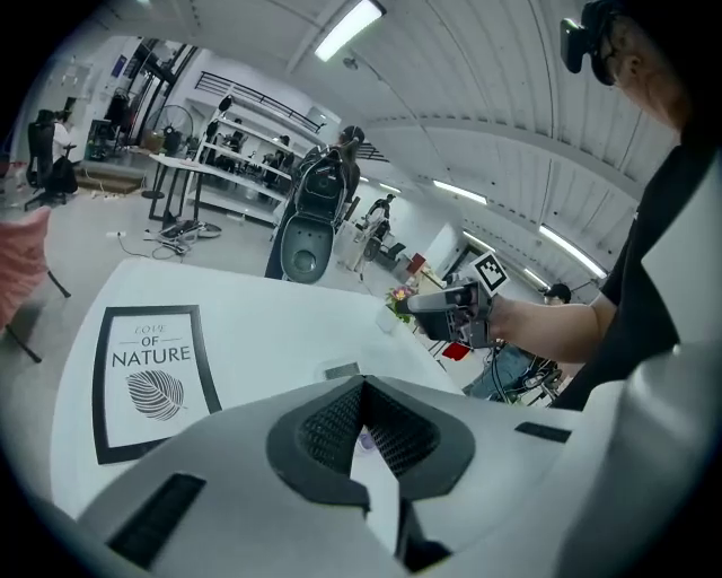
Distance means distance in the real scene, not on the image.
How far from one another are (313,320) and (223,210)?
11.591ft

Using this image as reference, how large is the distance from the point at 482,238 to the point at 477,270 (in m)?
5.508

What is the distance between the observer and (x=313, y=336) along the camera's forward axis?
33.7cm

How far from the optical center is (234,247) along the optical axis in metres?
1.837

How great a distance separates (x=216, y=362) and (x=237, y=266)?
188.4 centimetres

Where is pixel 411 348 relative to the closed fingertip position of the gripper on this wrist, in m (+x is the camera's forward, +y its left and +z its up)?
(0.414, -0.153, -0.130)

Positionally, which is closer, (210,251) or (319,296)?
(319,296)

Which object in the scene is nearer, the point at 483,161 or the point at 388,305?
the point at 388,305

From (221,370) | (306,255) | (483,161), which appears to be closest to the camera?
(221,370)

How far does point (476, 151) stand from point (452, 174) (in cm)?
107.2

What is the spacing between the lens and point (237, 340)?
0.757 ft

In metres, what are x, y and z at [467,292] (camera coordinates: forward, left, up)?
(0.259, -0.178, -0.002)

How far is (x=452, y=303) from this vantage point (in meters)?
0.255

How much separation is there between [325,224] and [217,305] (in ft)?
3.311

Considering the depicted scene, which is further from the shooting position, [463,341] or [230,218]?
[230,218]

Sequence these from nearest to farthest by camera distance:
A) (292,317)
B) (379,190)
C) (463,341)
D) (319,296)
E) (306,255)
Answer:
(463,341)
(292,317)
(319,296)
(306,255)
(379,190)

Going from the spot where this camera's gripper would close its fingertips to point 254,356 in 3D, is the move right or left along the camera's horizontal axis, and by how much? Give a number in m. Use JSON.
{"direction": "left", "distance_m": 0.173}

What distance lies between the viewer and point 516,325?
0.239 m

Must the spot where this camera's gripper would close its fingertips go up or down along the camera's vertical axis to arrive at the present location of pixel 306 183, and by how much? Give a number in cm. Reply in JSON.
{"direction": "up", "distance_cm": 76.6}

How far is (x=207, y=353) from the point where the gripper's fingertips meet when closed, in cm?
23.7

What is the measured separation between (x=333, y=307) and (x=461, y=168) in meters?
3.739

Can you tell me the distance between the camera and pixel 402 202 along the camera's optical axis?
497.5 cm

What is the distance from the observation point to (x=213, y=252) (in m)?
1.536

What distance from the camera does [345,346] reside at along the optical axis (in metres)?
0.370

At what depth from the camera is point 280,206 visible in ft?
7.616

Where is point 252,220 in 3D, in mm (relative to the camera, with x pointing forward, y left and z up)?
(2753, 2052, 1335)

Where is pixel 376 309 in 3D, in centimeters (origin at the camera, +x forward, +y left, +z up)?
(61.3, -5.4, -6.7)
